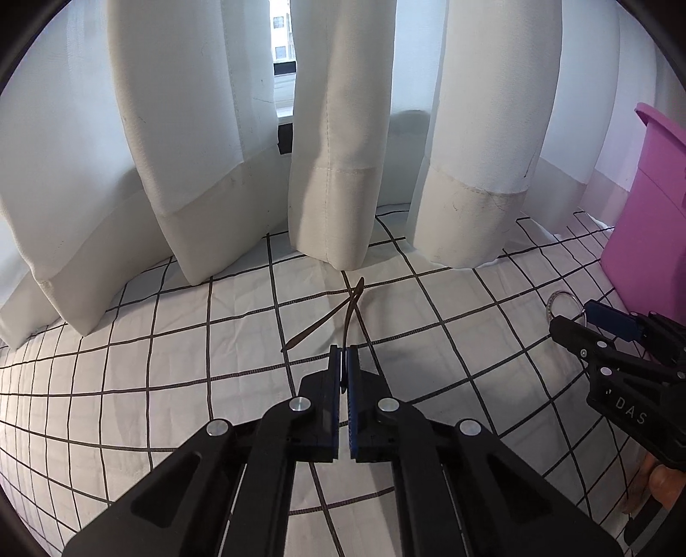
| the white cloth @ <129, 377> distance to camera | 12.2 centimeters |
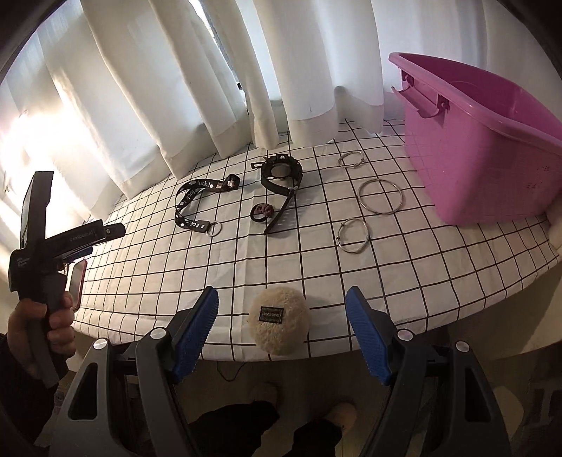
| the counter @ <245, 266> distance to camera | 29.2 centimeters |
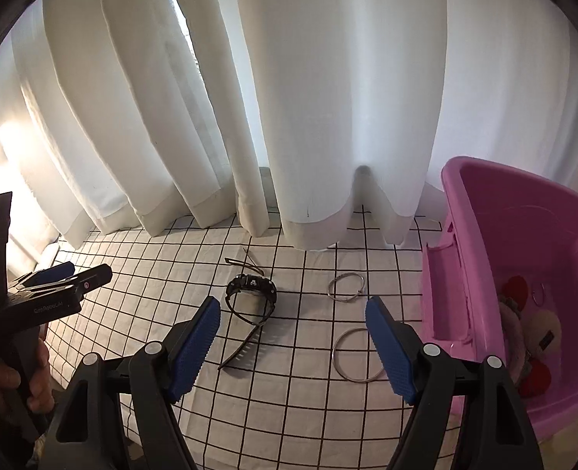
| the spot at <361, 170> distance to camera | 34.9 centimeters |
